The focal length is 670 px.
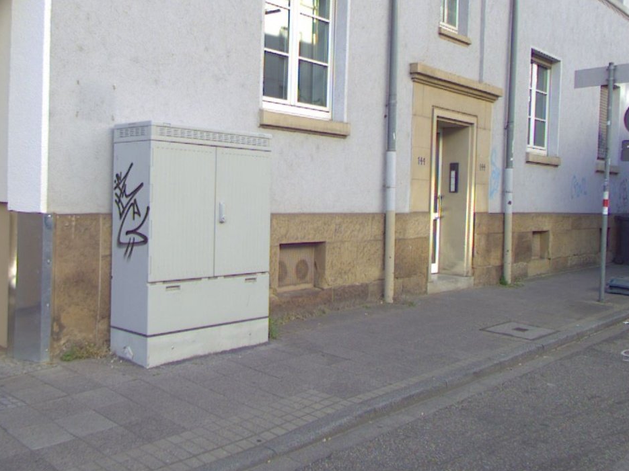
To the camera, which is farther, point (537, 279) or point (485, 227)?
point (537, 279)

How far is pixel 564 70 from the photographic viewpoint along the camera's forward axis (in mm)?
13152

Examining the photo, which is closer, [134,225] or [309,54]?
[134,225]

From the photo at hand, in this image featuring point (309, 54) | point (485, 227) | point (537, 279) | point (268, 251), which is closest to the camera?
point (268, 251)

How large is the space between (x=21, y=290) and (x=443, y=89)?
6.60 m

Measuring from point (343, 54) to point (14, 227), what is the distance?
14.4ft

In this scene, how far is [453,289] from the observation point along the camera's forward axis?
32.3 feet

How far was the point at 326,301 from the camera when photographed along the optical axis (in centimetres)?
769

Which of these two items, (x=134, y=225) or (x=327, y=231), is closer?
(x=134, y=225)

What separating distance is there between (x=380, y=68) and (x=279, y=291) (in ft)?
9.84

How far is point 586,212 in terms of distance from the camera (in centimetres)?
1436

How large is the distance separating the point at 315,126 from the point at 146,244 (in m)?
2.91

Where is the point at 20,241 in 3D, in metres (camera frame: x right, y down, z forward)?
(-2.29, 0.06, 4.96)

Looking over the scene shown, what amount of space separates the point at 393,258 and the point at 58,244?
183 inches

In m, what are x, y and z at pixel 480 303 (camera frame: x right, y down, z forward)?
(2.04, 0.81, 8.89)

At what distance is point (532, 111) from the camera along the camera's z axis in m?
12.5

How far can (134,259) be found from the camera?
5.14 metres

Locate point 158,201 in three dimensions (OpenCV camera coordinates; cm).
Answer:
(-119, -25, 501)

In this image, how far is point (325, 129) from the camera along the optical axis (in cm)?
749

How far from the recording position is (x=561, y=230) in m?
13.4

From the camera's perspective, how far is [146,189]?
503 centimetres

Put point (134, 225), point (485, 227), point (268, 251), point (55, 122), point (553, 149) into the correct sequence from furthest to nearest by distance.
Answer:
1. point (553, 149)
2. point (485, 227)
3. point (268, 251)
4. point (134, 225)
5. point (55, 122)

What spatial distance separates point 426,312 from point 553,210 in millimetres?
5981
